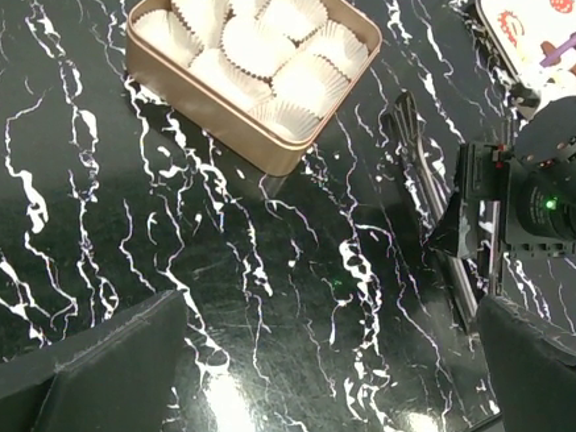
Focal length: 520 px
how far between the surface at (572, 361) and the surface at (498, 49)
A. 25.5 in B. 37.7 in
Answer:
A
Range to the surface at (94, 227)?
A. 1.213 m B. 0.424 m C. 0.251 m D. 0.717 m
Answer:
B
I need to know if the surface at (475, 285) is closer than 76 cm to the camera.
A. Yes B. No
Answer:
A
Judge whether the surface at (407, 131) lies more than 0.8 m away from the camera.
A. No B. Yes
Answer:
A
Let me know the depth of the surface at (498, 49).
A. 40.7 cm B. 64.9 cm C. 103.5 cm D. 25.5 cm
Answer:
B
